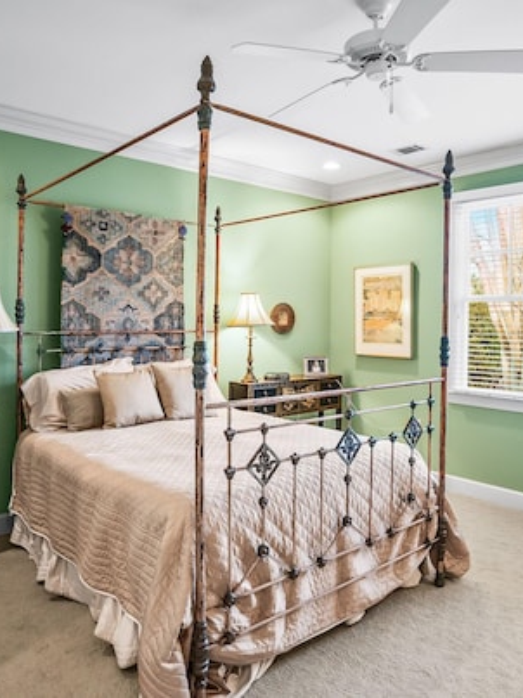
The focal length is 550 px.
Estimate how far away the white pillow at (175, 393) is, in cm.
371.1
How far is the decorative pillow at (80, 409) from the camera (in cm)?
341.4
